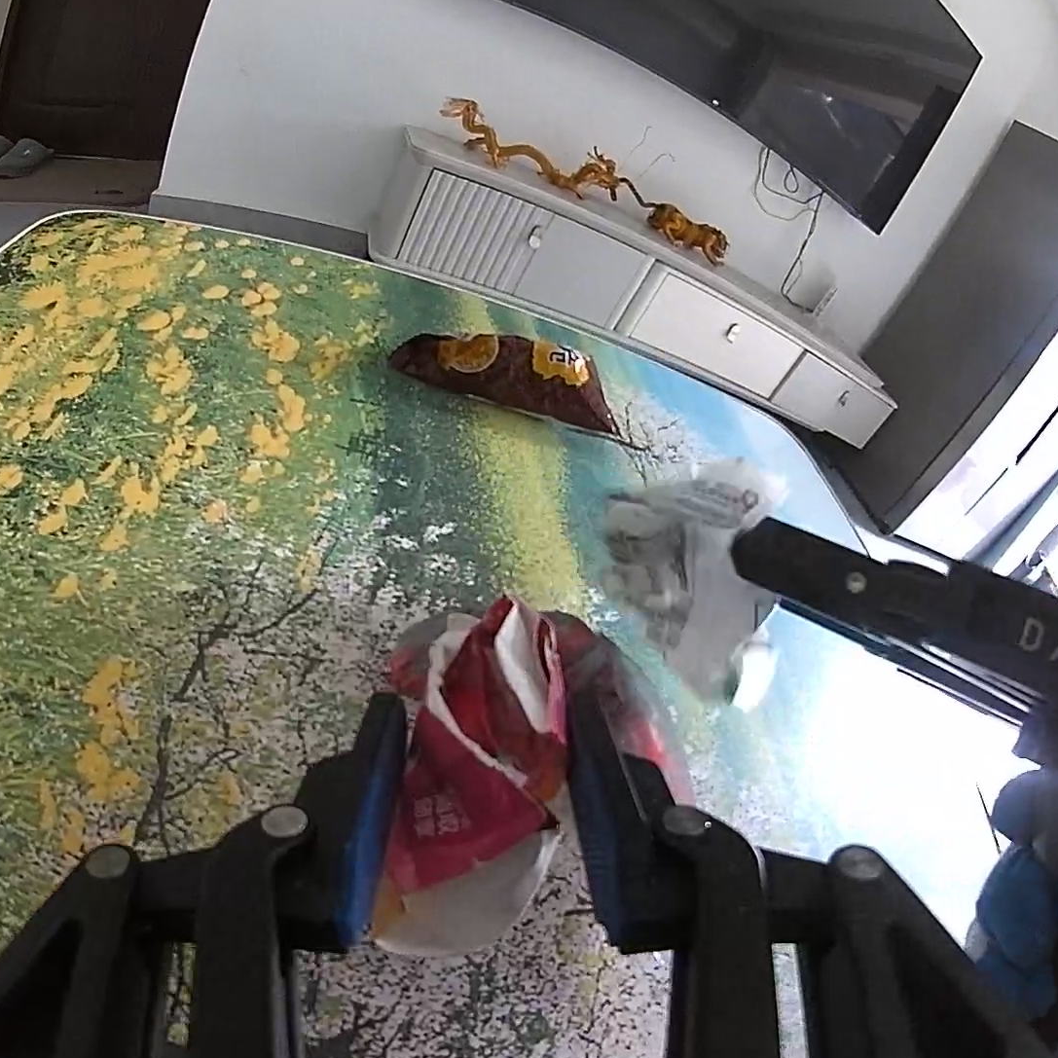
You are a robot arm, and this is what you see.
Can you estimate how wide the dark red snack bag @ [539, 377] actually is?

Approximately 3.4 cm

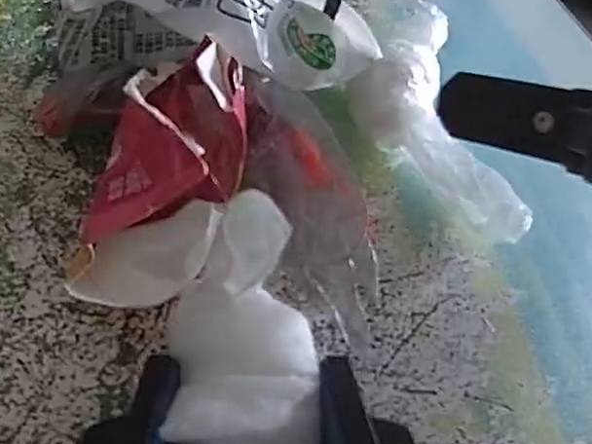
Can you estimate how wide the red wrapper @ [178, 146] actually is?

Approximately 3.1 cm

